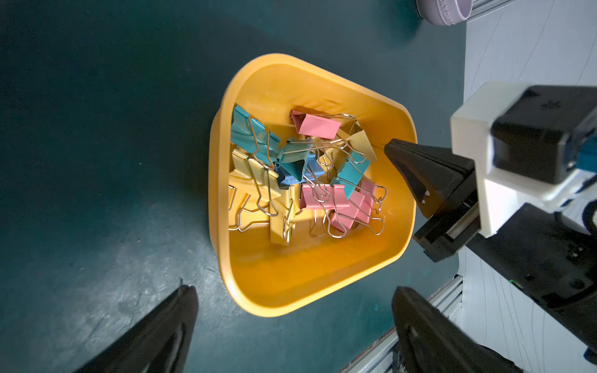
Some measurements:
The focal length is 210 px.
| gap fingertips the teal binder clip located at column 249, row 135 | 4.8 inches |
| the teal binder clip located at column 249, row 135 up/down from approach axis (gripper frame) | up: 1.6 inches |
